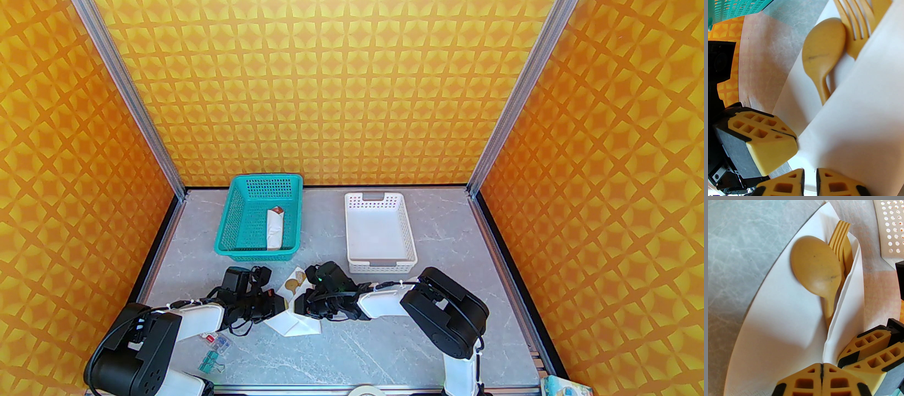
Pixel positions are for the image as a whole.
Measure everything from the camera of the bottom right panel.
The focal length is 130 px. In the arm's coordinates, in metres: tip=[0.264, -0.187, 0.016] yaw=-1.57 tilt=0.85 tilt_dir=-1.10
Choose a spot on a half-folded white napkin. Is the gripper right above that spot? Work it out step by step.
Half-folded white napkin: pixel (781, 324)
Spot straight below the gripper: (804, 357)
Error right in the picture: about -0.019 m
Error up in the picture: about 0.032 m
Picture right, in the arm's axes = (cos(yaw), sin(yaw)) = (cos(-1.57), sin(-1.57)) = (0.001, -1.000)
Picture up, in the arm's axes = (-sin(yaw), cos(yaw)) = (1.000, 0.001)
Move = error right * picture right + error up * picture up = -0.019 * (0.001, -1.000) + 0.032 * (1.000, 0.001) = (0.032, 0.019) m
New position = tip + move = (0.264, -0.187) + (0.032, 0.019) = (0.296, -0.168) m
Length of the move = sqrt(0.032^2 + 0.019^2) = 0.037 m
Lined up (within 0.02 m)? 0.037 >= 0.02, so no
